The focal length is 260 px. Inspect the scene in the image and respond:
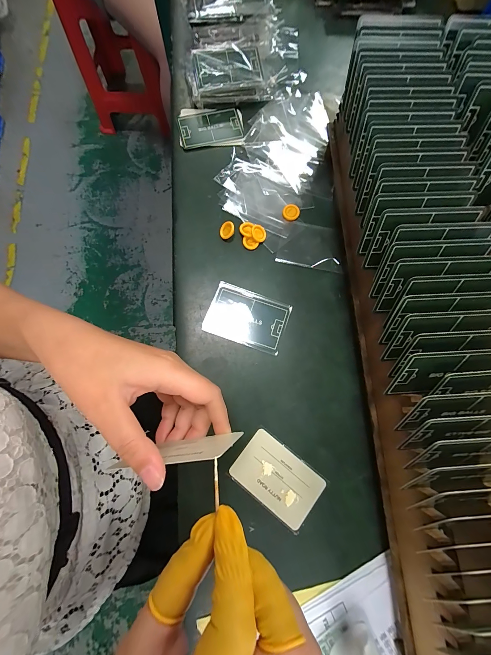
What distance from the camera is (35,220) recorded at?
3.778 ft

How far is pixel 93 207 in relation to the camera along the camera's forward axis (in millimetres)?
1177

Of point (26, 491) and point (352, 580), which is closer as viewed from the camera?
point (26, 491)

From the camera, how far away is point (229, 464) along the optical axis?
25.6cm

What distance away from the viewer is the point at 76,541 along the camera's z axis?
0.919 feet

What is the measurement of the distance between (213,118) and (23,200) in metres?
1.309

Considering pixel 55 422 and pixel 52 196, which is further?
pixel 52 196

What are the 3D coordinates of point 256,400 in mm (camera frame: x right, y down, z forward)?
(11, 78, 273)

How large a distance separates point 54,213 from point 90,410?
4.536ft

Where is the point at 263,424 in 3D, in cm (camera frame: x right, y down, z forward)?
(1.9, 10.1, 26.6)

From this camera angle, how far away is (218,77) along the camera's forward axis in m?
0.328

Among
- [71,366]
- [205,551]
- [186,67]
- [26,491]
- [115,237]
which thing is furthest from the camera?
[115,237]

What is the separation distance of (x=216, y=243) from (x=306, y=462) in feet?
0.866

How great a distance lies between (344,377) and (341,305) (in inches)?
3.23

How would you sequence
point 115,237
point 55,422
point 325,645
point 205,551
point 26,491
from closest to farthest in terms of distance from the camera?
point 205,551
point 26,491
point 325,645
point 55,422
point 115,237

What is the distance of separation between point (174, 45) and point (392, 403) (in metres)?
0.562

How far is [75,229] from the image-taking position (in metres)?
1.140

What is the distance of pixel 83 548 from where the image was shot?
27.8cm

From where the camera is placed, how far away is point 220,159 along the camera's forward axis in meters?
0.332

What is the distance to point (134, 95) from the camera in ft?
3.771

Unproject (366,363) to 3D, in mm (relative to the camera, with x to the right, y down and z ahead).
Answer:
(124, 37, 262)

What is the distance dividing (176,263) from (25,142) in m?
1.543

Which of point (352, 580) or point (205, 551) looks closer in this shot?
point (205, 551)
